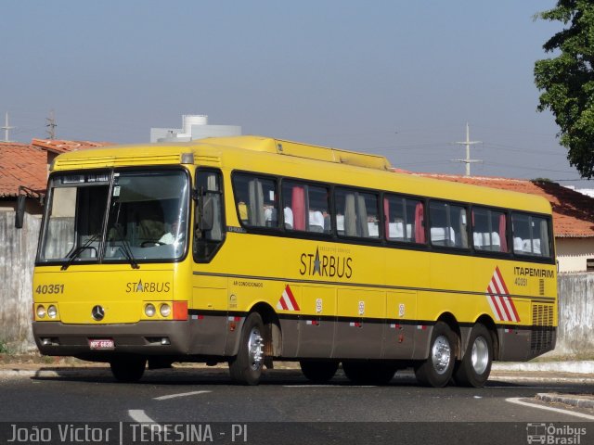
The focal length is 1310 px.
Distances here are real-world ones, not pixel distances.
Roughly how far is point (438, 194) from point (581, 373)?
11721mm

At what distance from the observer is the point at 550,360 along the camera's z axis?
116 feet

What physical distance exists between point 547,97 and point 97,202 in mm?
28423

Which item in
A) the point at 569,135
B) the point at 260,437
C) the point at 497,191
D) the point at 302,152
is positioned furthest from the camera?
the point at 569,135

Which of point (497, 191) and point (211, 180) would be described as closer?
point (211, 180)

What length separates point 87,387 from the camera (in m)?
17.0

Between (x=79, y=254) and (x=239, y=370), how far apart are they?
2694mm

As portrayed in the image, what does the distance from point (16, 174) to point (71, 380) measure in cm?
2146

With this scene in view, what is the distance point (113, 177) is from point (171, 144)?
0.90 meters

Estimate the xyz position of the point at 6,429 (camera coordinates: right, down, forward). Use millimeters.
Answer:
(-2526, 1806, 11445)

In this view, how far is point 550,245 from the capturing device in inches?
1032

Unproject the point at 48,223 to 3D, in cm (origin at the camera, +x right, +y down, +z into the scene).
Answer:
(-343, 2, 1814)

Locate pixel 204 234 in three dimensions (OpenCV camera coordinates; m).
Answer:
(-1.22, 0.15, 17.39)

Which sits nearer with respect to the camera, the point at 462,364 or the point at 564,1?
the point at 462,364

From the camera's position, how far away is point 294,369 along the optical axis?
2705 centimetres

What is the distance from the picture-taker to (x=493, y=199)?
24.6 m

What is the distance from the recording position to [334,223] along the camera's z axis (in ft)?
66.6

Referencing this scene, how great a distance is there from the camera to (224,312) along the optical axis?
17703 millimetres

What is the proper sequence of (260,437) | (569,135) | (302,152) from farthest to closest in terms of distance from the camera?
(569,135) > (302,152) > (260,437)

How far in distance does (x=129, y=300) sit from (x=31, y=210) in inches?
731

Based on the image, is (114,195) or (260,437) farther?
(114,195)

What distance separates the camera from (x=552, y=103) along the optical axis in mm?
43656

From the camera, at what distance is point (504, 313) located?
2447 cm
